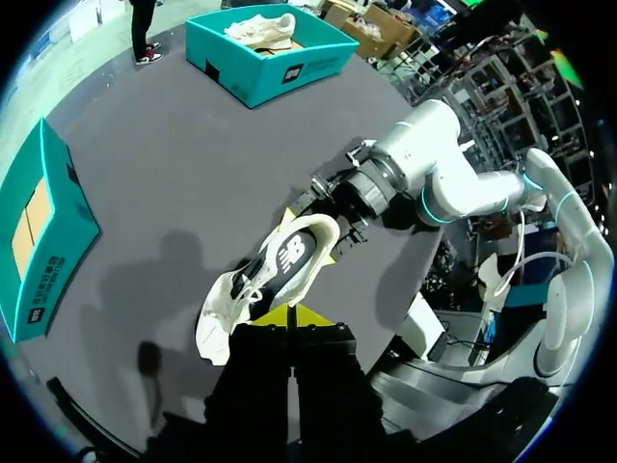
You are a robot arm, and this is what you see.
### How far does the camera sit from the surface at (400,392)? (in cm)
47.2 cm

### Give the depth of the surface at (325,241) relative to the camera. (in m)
0.297 m

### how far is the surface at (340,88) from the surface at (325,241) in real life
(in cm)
49.8 cm

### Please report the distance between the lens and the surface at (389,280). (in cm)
43.5 cm

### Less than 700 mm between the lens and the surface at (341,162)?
Yes

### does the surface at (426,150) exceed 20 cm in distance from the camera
Yes

